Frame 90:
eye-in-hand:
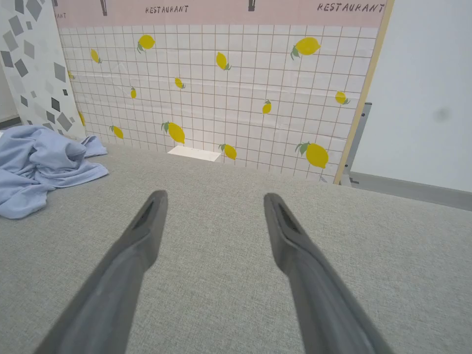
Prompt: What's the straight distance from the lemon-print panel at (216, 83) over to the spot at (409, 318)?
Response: The distance is about 85.5 cm.

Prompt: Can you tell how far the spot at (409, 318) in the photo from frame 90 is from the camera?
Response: Around 22.8 cm.

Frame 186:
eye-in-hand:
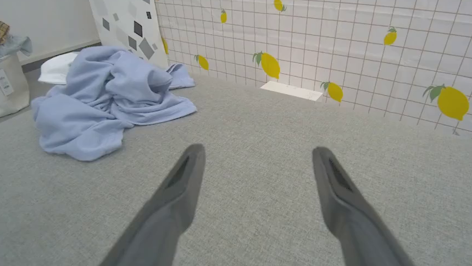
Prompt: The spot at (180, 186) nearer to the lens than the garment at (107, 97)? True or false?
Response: true

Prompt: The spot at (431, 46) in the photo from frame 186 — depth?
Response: 68.2 cm.

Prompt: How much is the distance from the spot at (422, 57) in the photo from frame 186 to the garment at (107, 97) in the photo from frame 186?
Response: Somewhere around 78.0 cm.

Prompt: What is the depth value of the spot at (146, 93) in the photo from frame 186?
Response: Around 34.9 cm.

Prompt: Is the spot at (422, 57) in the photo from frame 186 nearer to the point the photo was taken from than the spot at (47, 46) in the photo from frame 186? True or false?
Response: true

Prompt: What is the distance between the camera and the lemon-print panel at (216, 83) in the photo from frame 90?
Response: Approximately 90.2 cm.

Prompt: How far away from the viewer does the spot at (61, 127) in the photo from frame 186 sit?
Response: Approximately 31.6 cm.

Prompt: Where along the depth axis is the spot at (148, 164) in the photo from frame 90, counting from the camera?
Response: Its depth is about 45.2 cm.

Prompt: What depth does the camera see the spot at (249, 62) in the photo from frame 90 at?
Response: Its depth is about 83.8 cm.

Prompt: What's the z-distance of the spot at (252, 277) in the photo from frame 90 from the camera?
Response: Estimated at 25.1 cm.

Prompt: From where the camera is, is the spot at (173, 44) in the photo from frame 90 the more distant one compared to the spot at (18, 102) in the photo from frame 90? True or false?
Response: false

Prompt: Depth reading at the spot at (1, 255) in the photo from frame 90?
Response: About 24.6 cm.

